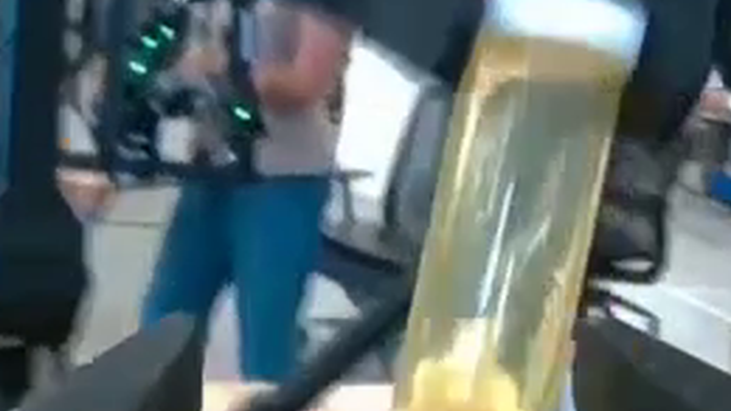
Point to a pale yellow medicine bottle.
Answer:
(524,223)

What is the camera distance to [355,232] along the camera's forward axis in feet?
9.591

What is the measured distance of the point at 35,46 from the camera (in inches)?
19.44

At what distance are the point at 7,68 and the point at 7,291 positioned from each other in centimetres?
12.5

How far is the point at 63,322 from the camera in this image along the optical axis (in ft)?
1.759

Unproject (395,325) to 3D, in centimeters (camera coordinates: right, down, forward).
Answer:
(1.8, 7.5, 57.4)

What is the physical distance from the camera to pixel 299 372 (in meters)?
0.572

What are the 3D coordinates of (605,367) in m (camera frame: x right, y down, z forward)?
(0.026, 0.017, 0.100)

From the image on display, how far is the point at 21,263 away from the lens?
51.2cm

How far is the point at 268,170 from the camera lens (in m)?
1.762

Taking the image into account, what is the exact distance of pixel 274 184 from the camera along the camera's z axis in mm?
1765

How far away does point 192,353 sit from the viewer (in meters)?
0.093
